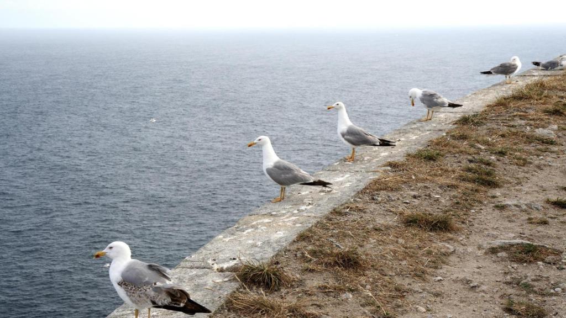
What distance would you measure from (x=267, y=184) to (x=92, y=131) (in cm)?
2356

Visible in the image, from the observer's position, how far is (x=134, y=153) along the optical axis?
44562 mm

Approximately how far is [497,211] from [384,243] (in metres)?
2.16

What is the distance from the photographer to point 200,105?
64562mm

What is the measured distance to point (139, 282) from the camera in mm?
5969

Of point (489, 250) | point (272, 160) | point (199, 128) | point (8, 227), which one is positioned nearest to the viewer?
point (489, 250)

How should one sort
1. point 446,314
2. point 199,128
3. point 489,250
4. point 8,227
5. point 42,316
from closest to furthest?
point 446,314 → point 489,250 → point 42,316 → point 8,227 → point 199,128

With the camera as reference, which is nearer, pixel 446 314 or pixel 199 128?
pixel 446 314

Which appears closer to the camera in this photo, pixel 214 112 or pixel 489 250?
pixel 489 250

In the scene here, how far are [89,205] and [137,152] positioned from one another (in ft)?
37.4

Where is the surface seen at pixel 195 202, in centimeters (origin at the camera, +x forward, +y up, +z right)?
(3434, -274, -553)

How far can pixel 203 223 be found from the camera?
31.3m

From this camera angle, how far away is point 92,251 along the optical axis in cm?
2833

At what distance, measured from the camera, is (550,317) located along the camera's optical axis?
551 centimetres

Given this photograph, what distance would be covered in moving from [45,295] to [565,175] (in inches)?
910

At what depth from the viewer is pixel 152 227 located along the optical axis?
3069cm

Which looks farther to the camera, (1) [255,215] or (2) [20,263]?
(2) [20,263]

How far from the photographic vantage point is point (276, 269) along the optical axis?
6.30 meters

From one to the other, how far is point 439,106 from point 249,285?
35.3 feet

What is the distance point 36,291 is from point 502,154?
22.4 m

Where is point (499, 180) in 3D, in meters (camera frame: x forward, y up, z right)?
(9.39, -0.38, 3.74)

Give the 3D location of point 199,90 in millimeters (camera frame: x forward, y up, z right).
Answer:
(77125, 9673, -11788)

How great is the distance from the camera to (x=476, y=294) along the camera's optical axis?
611cm
